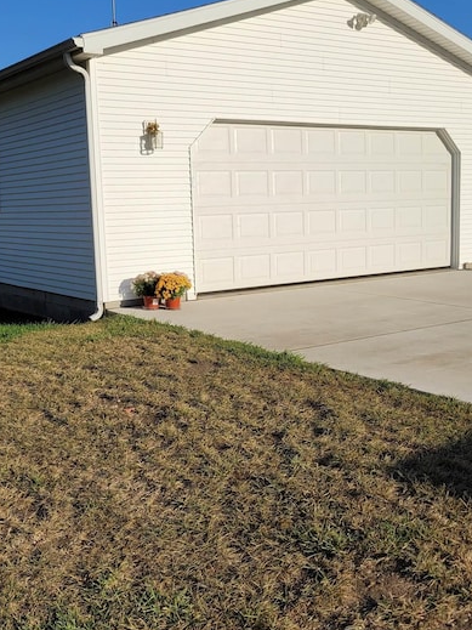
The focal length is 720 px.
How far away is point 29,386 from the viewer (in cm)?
580

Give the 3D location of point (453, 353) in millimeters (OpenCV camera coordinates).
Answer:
(1892, 338, 6318)

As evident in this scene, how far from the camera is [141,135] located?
902 cm

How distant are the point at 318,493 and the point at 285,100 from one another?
25.3 ft

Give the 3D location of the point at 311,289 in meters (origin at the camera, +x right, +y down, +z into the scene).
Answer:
(1.10, -0.37, 10.57)

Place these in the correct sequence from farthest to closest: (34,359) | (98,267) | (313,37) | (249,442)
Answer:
(313,37)
(98,267)
(34,359)
(249,442)

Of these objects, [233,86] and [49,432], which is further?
[233,86]

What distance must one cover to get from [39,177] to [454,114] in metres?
6.88

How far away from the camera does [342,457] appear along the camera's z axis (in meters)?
4.02

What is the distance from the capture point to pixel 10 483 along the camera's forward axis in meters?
3.87

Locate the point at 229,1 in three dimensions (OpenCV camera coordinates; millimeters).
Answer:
(-79, -4009, 9240)

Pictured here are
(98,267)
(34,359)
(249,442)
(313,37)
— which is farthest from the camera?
(313,37)

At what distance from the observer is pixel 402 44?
11364 mm

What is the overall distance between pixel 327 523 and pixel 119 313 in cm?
594

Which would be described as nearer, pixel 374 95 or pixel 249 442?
pixel 249 442

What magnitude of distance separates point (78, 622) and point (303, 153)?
8922mm

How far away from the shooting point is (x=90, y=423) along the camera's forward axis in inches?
190

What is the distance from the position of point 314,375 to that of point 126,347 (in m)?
2.18

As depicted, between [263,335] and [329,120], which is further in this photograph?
[329,120]

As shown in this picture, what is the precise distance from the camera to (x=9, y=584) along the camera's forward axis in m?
2.85

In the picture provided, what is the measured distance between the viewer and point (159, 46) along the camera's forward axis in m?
9.06

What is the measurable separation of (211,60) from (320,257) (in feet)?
10.9

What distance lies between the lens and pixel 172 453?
421cm
